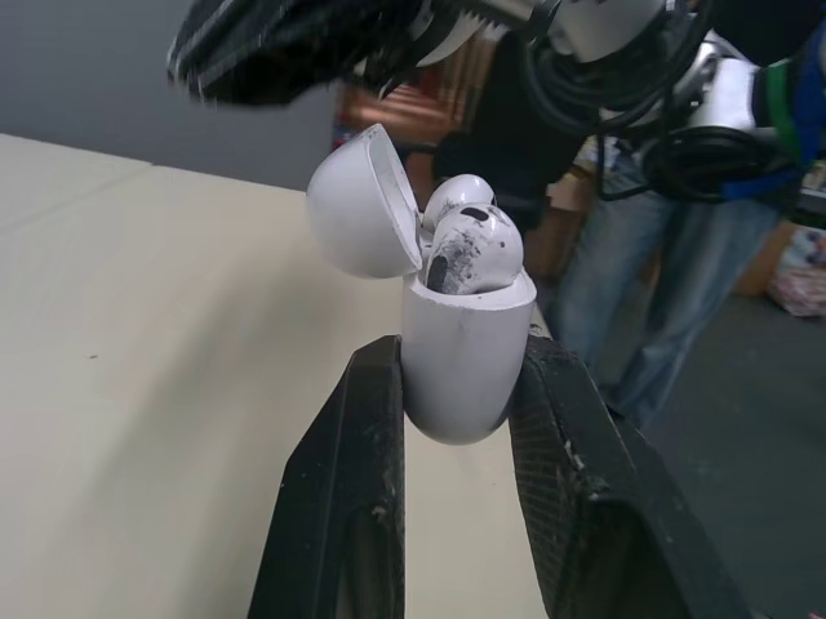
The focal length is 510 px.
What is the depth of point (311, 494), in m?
0.060
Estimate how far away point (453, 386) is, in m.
0.075
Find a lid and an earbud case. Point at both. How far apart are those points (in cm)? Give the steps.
Lid: at (363, 209), depth ≈ 6.8 cm
Earbud case: at (462, 342), depth ≈ 7.1 cm
Offset in the image plane ≈ 2.2 cm
Depth offset = 7.1 - 6.8 = 0.3 cm
Distance = √(offset in the image plane² + depth offset²) = √(2.2² + 0.3²) = 2.2 cm
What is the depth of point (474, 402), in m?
0.078
